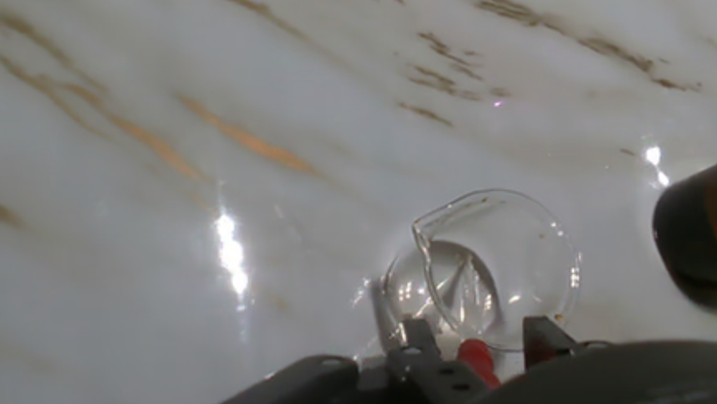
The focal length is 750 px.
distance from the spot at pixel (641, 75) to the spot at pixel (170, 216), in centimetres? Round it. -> 25 centimetres.
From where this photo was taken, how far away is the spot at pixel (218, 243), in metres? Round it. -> 0.32 metres.
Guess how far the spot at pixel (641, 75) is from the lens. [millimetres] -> 391 millimetres.
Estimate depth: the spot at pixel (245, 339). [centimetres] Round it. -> 32 centimetres.
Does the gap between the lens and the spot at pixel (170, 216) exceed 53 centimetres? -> No.
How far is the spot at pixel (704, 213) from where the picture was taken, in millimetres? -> 338 millimetres.
